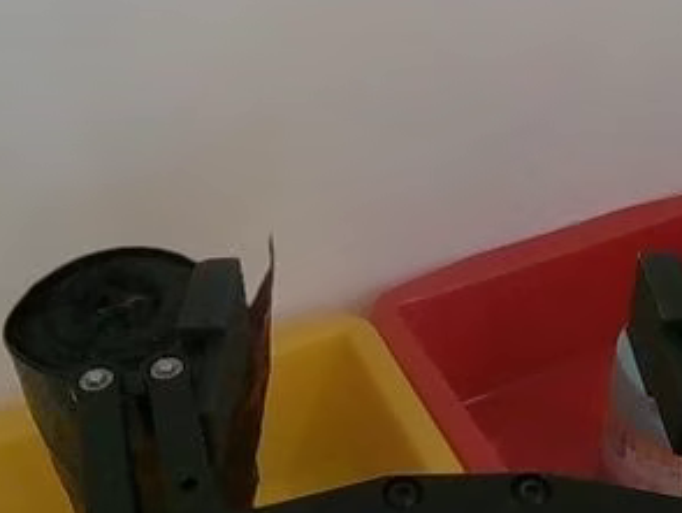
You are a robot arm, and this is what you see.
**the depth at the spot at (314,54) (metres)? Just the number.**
0.306

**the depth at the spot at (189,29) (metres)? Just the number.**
0.287

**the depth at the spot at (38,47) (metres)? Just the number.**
0.277

